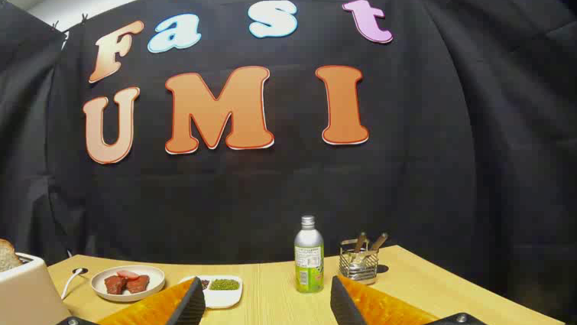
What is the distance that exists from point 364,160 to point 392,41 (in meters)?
0.562

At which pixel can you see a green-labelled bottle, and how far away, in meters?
(309,257), 0.482 meters

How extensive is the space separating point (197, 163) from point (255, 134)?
0.220 meters

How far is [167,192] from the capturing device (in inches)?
30.98

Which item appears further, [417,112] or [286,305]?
[417,112]

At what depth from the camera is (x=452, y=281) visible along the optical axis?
42.8 cm

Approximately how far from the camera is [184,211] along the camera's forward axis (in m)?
0.786

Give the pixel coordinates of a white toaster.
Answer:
[12, 299]

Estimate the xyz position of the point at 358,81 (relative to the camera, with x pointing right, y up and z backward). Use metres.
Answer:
(0.246, 0.323, -0.805)

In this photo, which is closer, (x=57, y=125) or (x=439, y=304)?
(x=439, y=304)

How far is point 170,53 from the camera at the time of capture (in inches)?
31.29

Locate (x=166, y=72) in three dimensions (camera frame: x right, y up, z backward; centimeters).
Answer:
(-43.7, 39.2, -79.2)

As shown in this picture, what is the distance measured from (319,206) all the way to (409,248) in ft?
1.286

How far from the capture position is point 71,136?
0.797 meters

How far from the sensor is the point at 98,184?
0.789m

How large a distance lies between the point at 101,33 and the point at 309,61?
1020mm

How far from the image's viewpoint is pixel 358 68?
80.5cm

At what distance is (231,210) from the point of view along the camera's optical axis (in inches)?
31.09
